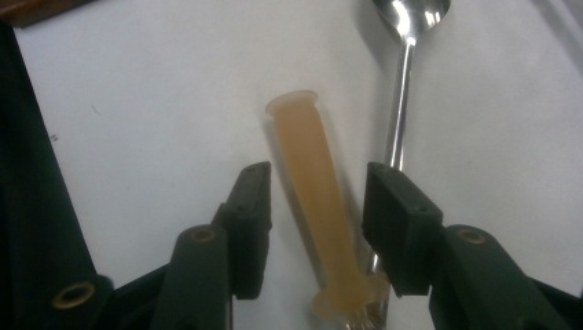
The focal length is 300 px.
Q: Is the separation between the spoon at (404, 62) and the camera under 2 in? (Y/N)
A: N.
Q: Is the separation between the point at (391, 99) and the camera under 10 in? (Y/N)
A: Y.
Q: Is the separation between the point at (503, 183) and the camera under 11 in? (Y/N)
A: Y.
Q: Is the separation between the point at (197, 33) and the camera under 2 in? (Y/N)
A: N.
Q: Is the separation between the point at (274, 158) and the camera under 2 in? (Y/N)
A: N.
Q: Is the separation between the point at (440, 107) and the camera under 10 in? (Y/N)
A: Y.
